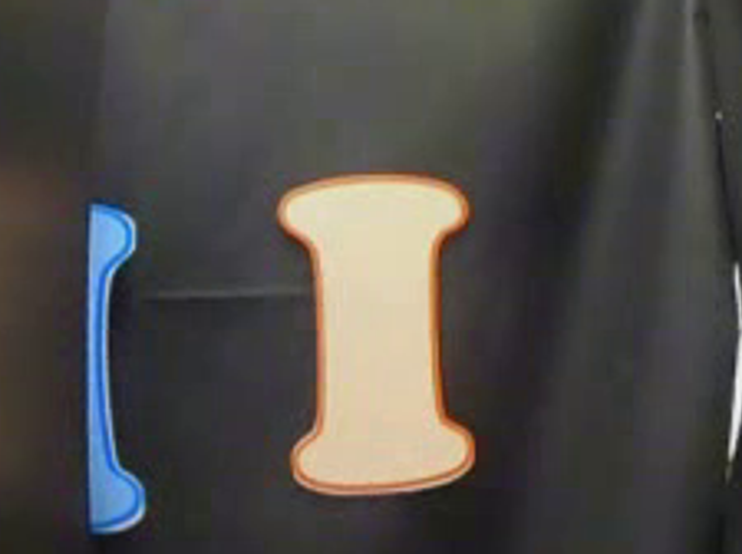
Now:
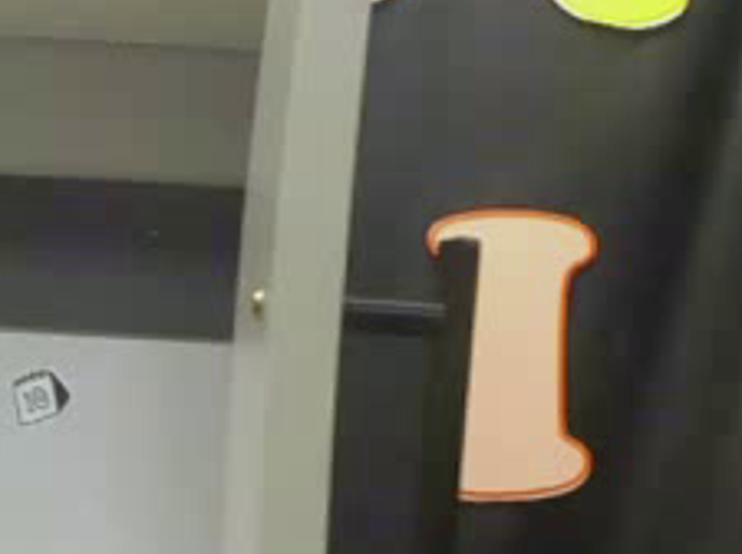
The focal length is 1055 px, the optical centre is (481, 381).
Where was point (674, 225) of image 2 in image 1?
[565, 185]
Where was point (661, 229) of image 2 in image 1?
[549, 189]
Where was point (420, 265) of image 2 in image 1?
[273, 244]
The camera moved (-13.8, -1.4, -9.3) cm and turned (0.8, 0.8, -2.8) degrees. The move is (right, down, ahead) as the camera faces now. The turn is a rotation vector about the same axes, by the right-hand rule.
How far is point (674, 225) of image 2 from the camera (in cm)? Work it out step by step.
In image 1: (565, 185)
Lens distortion: too large to triangulate
Depth ≈ 115.2 cm
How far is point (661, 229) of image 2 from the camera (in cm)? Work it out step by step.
In image 1: (549, 189)
Lens distortion: too large to triangulate
Depth ≈ 114.3 cm
